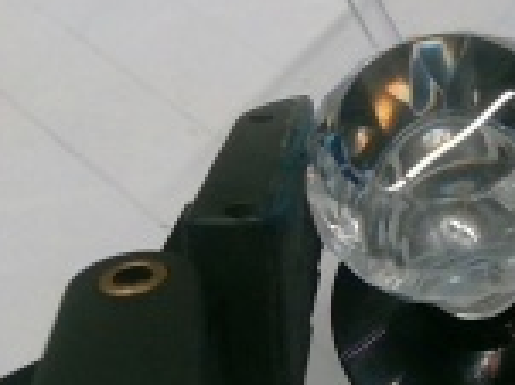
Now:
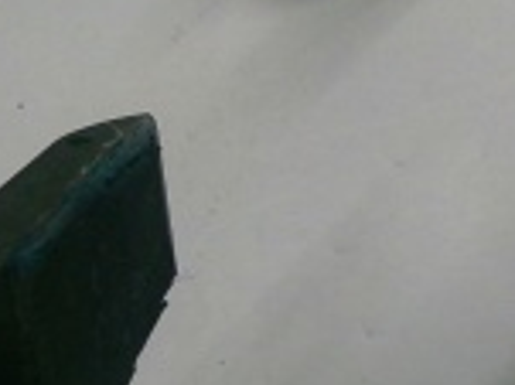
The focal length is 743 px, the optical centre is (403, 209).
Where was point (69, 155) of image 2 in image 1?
on the gripper
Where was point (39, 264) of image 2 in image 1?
on the gripper
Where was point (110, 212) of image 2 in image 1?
on the gripper
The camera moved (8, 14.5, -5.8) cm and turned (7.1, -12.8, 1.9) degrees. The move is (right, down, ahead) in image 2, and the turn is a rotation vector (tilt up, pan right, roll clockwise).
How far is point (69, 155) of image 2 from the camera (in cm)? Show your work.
Match in image 1: it moves with the camera, so can't triangulate
Depth ≈ 9.1 cm
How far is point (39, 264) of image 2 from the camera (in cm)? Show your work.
Match in image 1: it moves with the camera, so can't triangulate
Depth ≈ 7.1 cm
